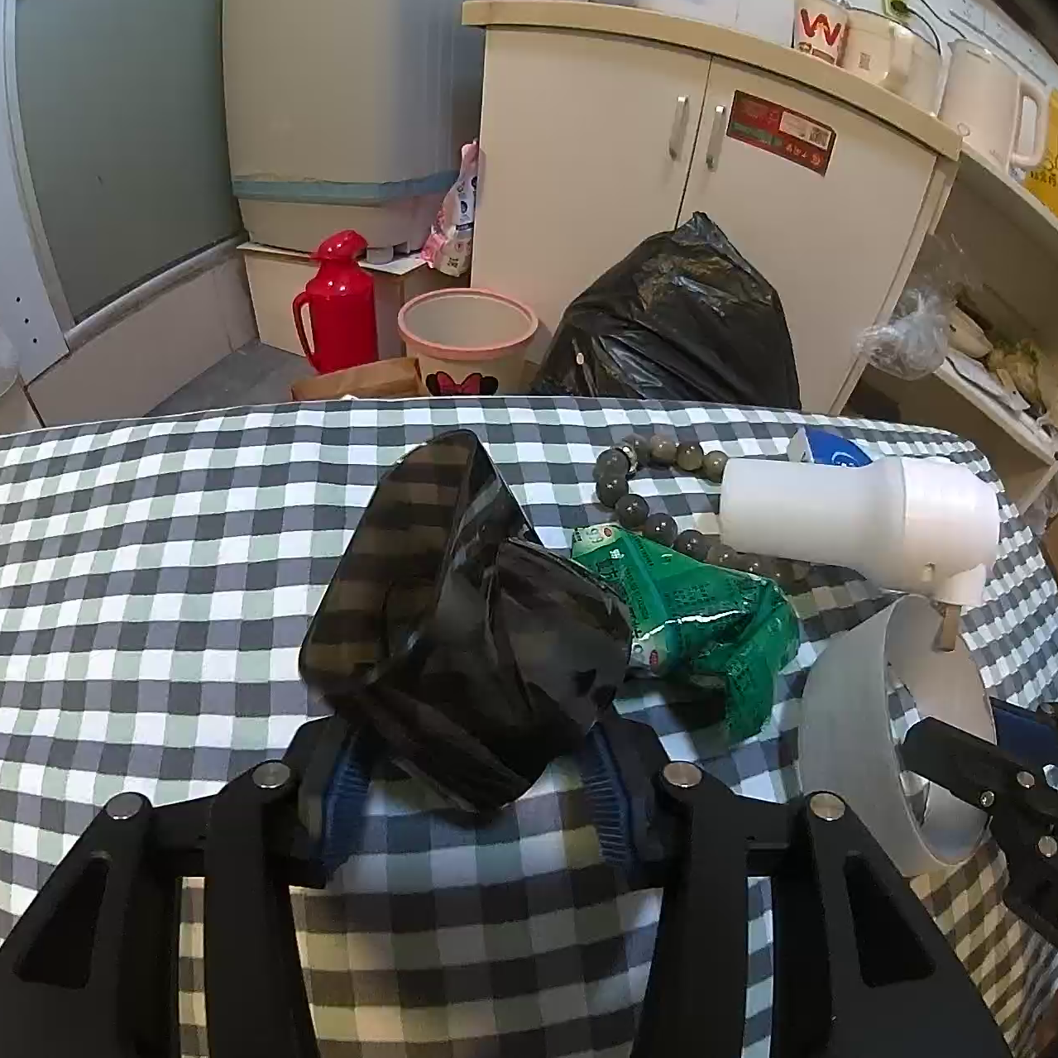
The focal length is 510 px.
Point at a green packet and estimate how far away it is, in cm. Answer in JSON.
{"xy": [710, 626], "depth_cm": 11.4}
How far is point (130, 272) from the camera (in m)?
0.765
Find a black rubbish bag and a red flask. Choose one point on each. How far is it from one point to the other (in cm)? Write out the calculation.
Black rubbish bag: at (481, 653), depth ≈ 8.5 cm
Red flask: at (338, 294), depth ≈ 73.7 cm
Difference in the image plane ≈ 48.7 cm
Depth difference = 73.7 − 8.5 = 65.2 cm
Distance = √(difference in the image plane² + depth difference²) = √(48.7² + 65.2²) = 81.4 cm
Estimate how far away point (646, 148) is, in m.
0.534
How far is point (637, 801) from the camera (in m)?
0.074
